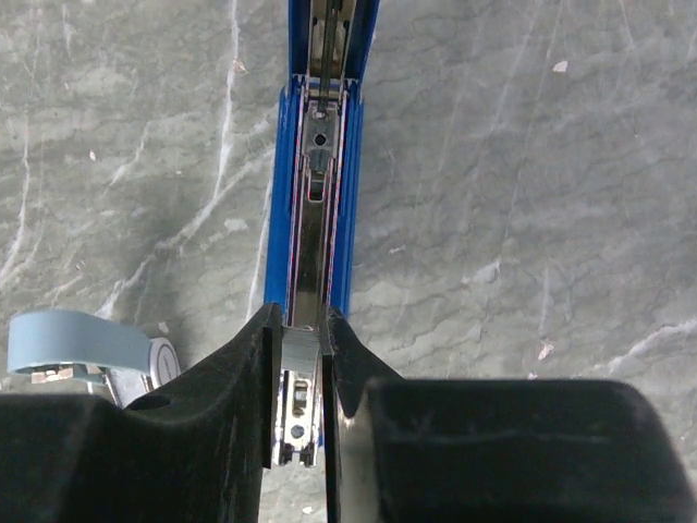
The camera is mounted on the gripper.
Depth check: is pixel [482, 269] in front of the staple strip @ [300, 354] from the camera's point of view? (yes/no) no
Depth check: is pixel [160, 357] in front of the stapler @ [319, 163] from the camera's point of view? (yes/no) no
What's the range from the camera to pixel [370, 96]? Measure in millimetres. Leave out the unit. 184
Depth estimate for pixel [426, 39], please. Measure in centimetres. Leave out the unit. 18.2
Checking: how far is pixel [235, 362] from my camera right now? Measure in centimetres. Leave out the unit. 9.6
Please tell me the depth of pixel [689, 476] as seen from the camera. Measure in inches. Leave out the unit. 9.0
